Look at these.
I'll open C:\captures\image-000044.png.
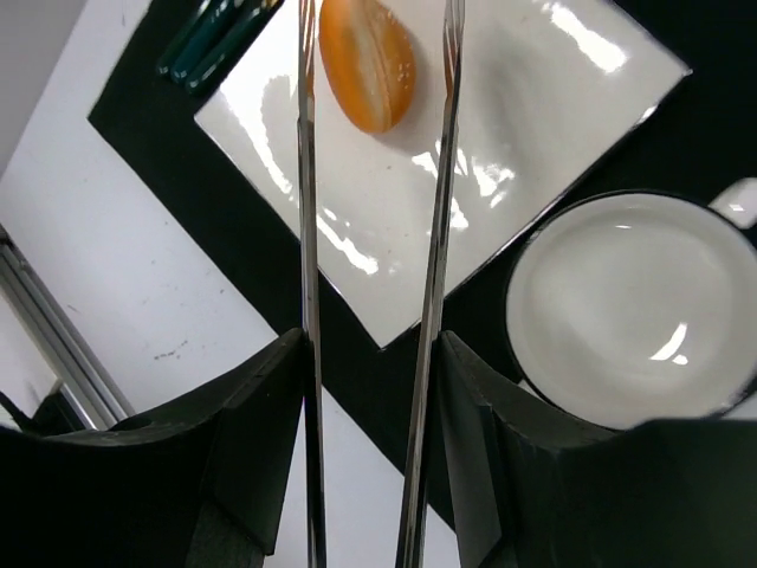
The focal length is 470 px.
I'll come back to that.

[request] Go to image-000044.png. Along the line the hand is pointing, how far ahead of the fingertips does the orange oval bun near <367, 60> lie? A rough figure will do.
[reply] 159 mm.
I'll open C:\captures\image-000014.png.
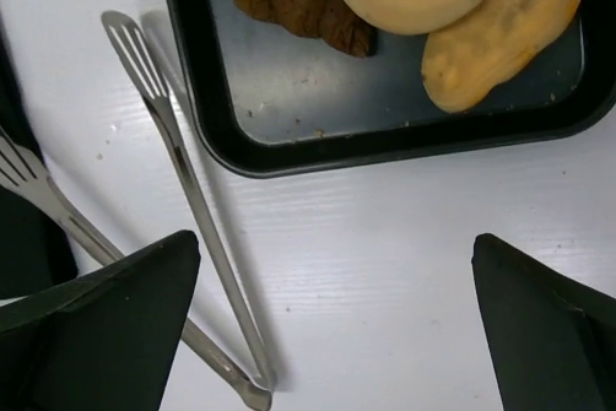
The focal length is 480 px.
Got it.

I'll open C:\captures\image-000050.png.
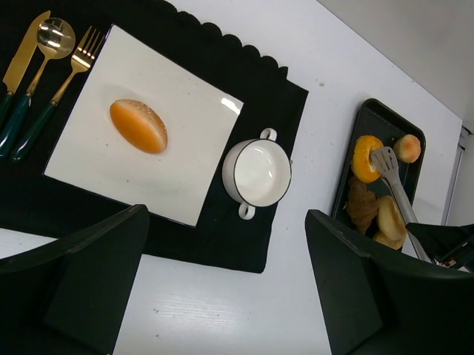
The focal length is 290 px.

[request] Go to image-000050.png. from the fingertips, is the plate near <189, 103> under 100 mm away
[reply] No.
